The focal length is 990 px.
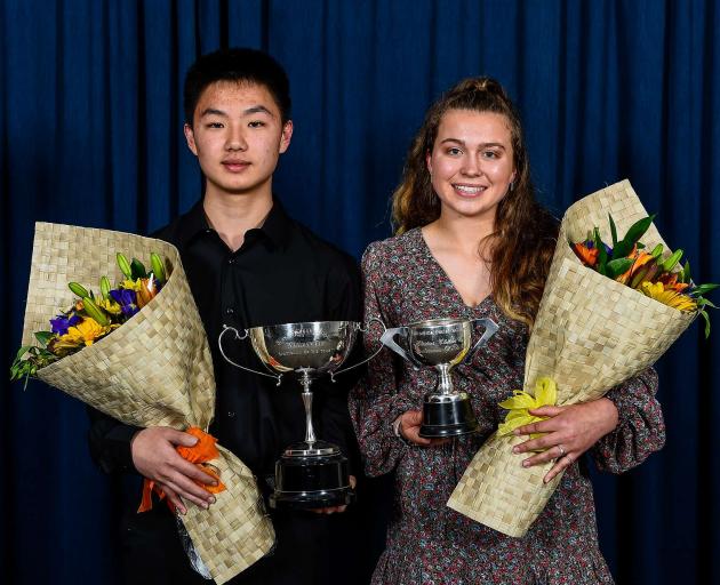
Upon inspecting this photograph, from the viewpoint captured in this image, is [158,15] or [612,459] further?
[158,15]

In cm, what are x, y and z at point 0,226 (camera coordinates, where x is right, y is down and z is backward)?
(-109, -20, -299)

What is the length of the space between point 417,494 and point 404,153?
123cm

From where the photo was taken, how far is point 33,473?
2.99 metres

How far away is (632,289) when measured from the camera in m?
1.75

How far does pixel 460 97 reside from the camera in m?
2.23

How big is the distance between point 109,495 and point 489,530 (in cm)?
142

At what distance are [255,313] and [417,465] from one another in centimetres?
49

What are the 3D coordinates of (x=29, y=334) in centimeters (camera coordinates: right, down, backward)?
(-67, 8, -201)

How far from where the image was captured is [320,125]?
2.96m

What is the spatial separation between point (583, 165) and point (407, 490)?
1.29 m

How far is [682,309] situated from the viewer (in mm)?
1771

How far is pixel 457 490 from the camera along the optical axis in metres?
1.94

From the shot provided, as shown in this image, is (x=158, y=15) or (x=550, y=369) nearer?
(x=550, y=369)

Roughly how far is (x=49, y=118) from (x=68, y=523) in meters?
1.22

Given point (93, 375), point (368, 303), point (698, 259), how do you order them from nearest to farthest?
point (93, 375), point (368, 303), point (698, 259)

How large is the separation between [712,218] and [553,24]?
0.73 meters

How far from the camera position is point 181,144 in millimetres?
2971

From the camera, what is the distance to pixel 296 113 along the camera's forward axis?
296 centimetres

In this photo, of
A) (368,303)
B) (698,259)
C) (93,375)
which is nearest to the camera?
(93,375)

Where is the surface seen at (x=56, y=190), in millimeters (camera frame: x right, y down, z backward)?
(-918, -309, -2992)

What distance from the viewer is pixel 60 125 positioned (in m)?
2.99
